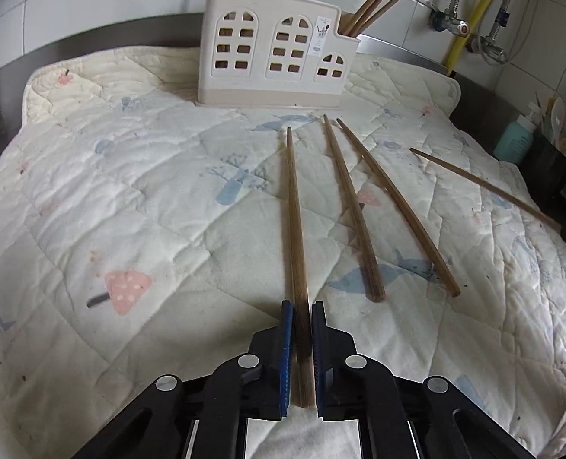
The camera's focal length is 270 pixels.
Between the point at (181, 229) and the point at (323, 435), the one that lies farther from the camera is the point at (181, 229).
The direct distance between the point at (323, 435) and the point at (101, 140) works out to 29.0 centimeters.
From where the picture was taken, the point at (427, 95) is about 41.7 centimeters away.
Of the point at (257, 386) and the point at (129, 118), the camera is farther from the point at (129, 118).
